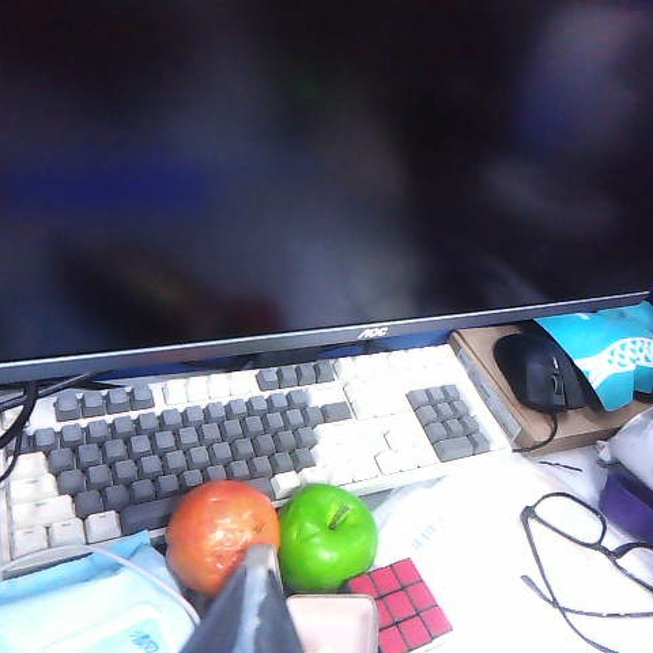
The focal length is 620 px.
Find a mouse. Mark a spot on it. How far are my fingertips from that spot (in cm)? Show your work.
Where the fingertips would meet: pixel (254, 575), depth ≈ 9.5 cm
Mouse: pixel (542, 372), depth ≈ 66.4 cm
Ahead = object depth - fingertip depth = 66.4 - 9.5 = 56.9 cm
Right of the fingertips ≈ 25.3 cm
Down from the fingertips ≈ 0.9 cm
Straight-line distance = sqrt(ahead^2 + right^2 + down^2) = sqrt(56.9^2 + 25.3^2 + 0.9^2) = 62.3 cm
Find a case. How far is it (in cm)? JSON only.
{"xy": [338, 627], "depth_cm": 38.2}
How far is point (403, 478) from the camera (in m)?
0.546
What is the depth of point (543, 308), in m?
0.533
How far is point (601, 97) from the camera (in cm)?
38.2
